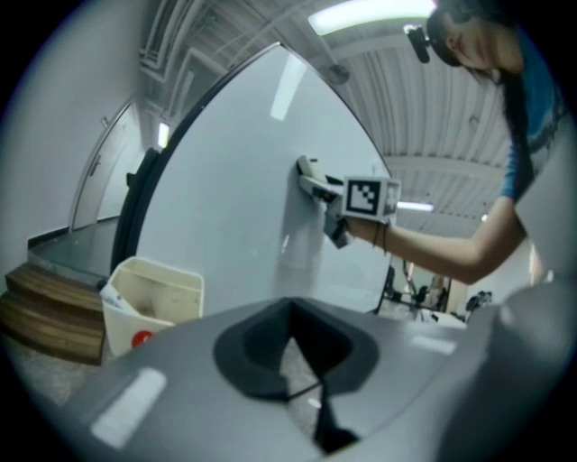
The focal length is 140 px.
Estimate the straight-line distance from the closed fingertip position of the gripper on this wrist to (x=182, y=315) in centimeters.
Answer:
17.4

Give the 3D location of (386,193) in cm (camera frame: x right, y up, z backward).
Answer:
(14.7, 5.7, -17.9)

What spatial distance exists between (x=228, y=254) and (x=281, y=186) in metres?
0.179

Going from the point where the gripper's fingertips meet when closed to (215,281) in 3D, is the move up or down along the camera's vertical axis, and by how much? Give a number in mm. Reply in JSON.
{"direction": "down", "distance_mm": 38}

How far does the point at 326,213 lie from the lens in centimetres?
28.7

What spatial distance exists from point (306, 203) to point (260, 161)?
151mm

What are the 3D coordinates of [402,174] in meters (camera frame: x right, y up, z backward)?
(2.150, 1.077, -2.045)

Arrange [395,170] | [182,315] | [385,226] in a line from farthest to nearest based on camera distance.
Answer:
[395,170] > [385,226] > [182,315]

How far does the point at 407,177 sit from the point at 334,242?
2.987 m

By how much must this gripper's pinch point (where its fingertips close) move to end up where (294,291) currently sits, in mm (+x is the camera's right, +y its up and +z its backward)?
(4, -99, -219)

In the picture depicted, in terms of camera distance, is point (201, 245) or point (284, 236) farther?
point (284, 236)

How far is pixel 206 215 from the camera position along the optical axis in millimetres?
210

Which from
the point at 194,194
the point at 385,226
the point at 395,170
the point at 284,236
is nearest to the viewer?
the point at 194,194

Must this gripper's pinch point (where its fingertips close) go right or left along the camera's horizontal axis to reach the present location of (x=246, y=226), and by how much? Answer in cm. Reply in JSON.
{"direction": "left", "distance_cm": 9.0}

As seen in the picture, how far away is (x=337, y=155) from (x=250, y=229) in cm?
37.7

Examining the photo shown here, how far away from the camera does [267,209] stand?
0.905 feet

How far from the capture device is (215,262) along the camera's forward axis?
0.222 metres

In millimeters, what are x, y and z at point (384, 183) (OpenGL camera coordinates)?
(143, 71, -175)

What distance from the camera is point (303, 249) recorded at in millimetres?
337

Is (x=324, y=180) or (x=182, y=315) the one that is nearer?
(x=182, y=315)

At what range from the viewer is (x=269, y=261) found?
0.284 m

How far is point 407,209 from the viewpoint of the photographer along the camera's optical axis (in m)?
2.984

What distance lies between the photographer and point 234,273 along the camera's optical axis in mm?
243

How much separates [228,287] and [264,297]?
8.5 centimetres

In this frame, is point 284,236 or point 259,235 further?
point 284,236

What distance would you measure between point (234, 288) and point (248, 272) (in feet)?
0.132

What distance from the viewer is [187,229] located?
0.194 m
